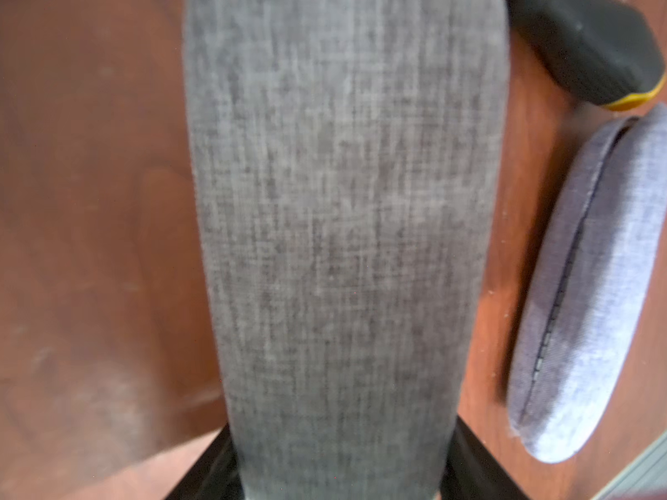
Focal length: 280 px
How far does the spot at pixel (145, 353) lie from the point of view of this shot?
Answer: 8.6 cm
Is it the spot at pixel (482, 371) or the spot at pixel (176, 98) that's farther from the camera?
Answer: the spot at pixel (482, 371)
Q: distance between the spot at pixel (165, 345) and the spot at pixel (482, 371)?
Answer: 14.8 cm
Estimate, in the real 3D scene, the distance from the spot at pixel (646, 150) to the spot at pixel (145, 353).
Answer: 19.1 cm
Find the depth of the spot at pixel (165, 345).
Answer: 8.8 cm
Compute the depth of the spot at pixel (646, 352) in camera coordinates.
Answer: 22.6 cm
